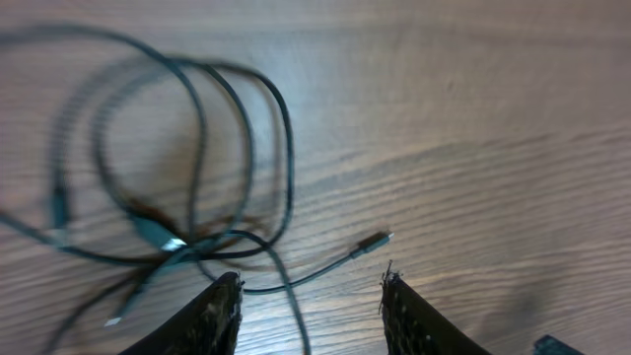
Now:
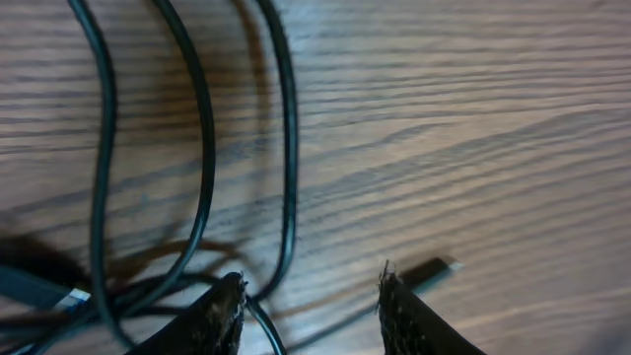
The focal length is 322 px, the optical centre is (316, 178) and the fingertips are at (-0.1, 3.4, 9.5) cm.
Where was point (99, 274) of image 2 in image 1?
[189, 233]
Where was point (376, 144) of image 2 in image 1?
[336, 161]
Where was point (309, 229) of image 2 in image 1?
[301, 210]
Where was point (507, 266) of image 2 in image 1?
[431, 241]
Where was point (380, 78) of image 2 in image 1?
[334, 126]
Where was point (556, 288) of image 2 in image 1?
[471, 259]
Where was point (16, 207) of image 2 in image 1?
[152, 193]
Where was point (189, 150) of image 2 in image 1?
[238, 164]
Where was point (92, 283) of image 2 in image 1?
[184, 237]
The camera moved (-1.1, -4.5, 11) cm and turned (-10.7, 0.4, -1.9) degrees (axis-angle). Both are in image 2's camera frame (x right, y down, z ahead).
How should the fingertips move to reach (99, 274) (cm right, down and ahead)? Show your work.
Match in image 1: (189, 233)
Lens distortion: small
Corrected for the turn = (189, 233) rotated by (10.7, -0.4, 1.9) degrees = (187, 168)
Disparity in y = 168 - 274 = -106 px
Pixels from centre = 168 - 178 = -10 px
Depth = (focal length * move down - pixels from centre * move ahead) / disparity = (322 * (-4.5) - (-10) * 11) / (-106) = (-1449 - (-110)) / (-106) = -1339 / (-106) = 12.6 cm
Right of the camera = (x - centre x) * depth / focal length = (99 - 316) * 12.6 / 322 = -8.5 cm
Down from the camera = (y - centre y) * depth / focal length = (274 - 178) * 12.6 / 322 = 3.8 cm
Offset = (right, down, depth) - fingertips = (-8.5, 3.8, 12.6) - (-0.1, 3.4, 9.5) = (-8.4, 0.4, 3.1) cm
Would closing now pinch that exact spot? no
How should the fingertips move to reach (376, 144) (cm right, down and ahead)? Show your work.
Match in image 1: (336, 161)
Lens distortion: small
Corrected for the turn = (336, 161) rotated by (10.7, -0.4, 1.9) degrees = (336, 100)
Disparity in y = 100 - 144 = -44 px
Pixels from centre = 100 - 178 = -78 px
Depth = (focal length * move down - pixels from centre * move ahead) / disparity = (322 * (-4.5) - (-78) * 11) / (-44) = (-1449 - (-858)) / (-44) = -591 / (-44) = 13.4 cm
Right of the camera = (x - centre x) * depth / focal length = (376 - 316) * 13.4 / 322 = 2.5 cm
Down from the camera = (y - centre y) * depth / focal length = (144 - 178) * 13.4 / 322 = -1.4 cm
Offset = (right, down, depth) - fingertips = (2.5, -1.4, 13.4) - (-0.1, 3.4, 9.5) = (2.6, -4.8, 3.9) cm
Would closing now pinch that exact spot? no
